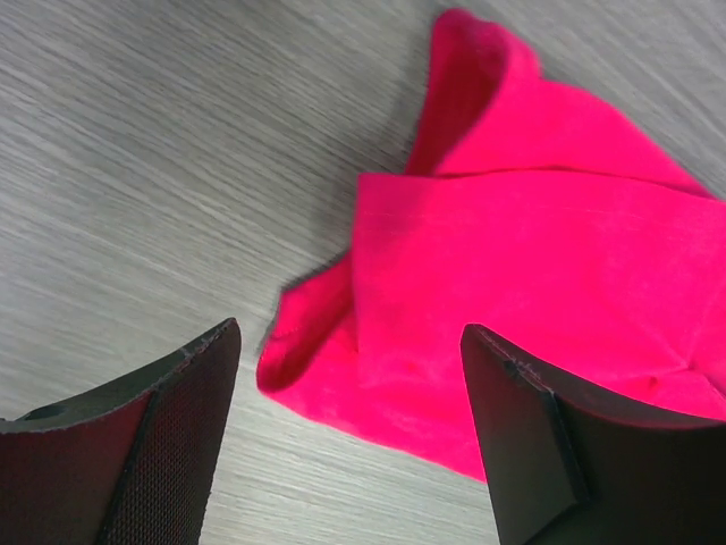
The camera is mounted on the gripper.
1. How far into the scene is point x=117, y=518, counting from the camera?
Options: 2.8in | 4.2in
2.8in
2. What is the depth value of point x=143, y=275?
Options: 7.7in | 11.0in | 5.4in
7.7in
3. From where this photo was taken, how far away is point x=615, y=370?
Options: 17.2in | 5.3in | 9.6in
9.6in
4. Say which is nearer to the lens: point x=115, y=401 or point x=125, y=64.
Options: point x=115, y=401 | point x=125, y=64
point x=115, y=401
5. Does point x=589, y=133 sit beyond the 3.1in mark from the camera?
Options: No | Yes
Yes
